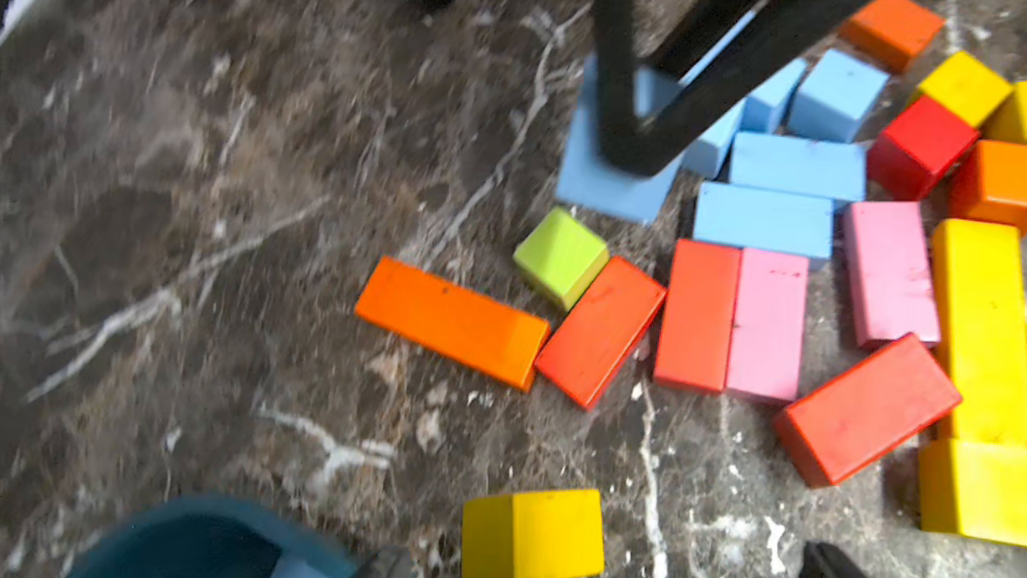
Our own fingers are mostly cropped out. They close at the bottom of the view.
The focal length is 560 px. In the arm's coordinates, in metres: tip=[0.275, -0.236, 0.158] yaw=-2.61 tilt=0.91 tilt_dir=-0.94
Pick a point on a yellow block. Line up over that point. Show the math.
Yellow block: at (529, 538)
Going straight down, the gripper lands at: (641, 546)
Offset right in the image ≈ -0.040 m
Offset up in the image ≈ 0.003 m
Image right, in the arm's axes = (cos(yaw), sin(yaw)) = (cos(-2.61), sin(-2.61)) = (-0.862, -0.507)
Image up, in the arm's axes = (-sin(yaw), cos(yaw)) = (0.507, -0.862)
Move = offset right × image right + offset up × image up = -0.040 × (-0.862, -0.507) + 0.003 × (0.507, -0.862) = (0.036, 0.018) m
Goal = tip + move = (0.275, -0.236) + (0.036, 0.018) = (0.311, -0.218) m
Length of the move = √(0.036² + 0.018²) = 0.040 m
Lined up to begin with (within 0.02 m)? 0.040 ≥ 0.02, so no
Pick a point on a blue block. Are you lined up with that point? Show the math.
Blue block: at (741, 217)
Going straight down, the gripper lands at: (641, 546)
Offset right in the image ≈ 0.051 m
Offset up in the image ≈ 0.128 m
Image right, in the arm's axes = (cos(yaw), sin(yaw)) = (cos(-2.61), sin(-2.61)) = (-0.862, -0.507)
Image up, in the arm's axes = (-sin(yaw), cos(yaw)) = (0.507, -0.862)
Move = offset right × image right + offset up × image up = 0.051 × (-0.862, -0.507) + 0.128 × (0.507, -0.862) = (0.021, -0.136) m
Goal = tip + move = (0.275, -0.236) + (0.021, -0.136) = (0.296, -0.372) m
Length of the move = √(0.021² + (-0.136)²) = 0.138 m
Lined up (within 0.02 m)? 0.138 ≥ 0.02, so no
